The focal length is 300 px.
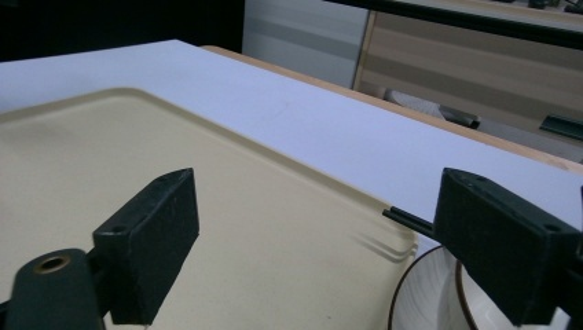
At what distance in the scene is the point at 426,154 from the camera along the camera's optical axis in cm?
33.9

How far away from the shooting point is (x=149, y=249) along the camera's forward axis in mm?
67

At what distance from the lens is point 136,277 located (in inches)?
2.47

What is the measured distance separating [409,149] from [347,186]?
0.134m

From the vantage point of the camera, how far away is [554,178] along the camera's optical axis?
33.0 centimetres

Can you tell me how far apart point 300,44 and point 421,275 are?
1.554 m

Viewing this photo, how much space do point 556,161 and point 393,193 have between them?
0.940ft

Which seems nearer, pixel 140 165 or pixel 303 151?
pixel 140 165

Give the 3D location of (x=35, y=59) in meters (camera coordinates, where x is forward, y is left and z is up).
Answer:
(0.439, 0.378, 0.157)

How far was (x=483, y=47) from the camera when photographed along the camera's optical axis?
1.142 m

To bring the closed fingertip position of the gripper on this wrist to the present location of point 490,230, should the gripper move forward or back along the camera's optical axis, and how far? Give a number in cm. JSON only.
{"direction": "back", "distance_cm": 3.9}

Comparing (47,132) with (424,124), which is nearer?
(47,132)

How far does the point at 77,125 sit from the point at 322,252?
0.276 m

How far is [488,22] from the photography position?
3.096 feet

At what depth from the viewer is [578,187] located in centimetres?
31.6

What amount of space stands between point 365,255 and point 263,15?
1653 mm

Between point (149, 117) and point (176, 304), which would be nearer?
point (176, 304)

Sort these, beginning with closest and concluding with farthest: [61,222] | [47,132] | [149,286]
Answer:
[149,286]
[61,222]
[47,132]

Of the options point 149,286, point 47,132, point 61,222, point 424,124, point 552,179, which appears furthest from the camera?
point 424,124

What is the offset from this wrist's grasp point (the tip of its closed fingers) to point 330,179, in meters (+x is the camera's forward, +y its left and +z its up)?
(0.147, -0.026, -0.004)

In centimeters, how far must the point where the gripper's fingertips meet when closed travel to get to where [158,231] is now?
5.8

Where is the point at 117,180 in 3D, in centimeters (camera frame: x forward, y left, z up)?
(24.0, 14.0, -1.2)

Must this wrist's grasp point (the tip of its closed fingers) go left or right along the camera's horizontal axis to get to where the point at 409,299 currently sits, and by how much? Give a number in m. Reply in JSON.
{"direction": "right", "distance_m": 0.052}

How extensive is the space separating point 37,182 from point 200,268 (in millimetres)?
155

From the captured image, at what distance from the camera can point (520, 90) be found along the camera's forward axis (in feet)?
3.675

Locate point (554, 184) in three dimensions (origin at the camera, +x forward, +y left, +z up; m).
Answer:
(0.317, -0.283, -0.021)

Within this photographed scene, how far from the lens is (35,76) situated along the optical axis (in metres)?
0.391
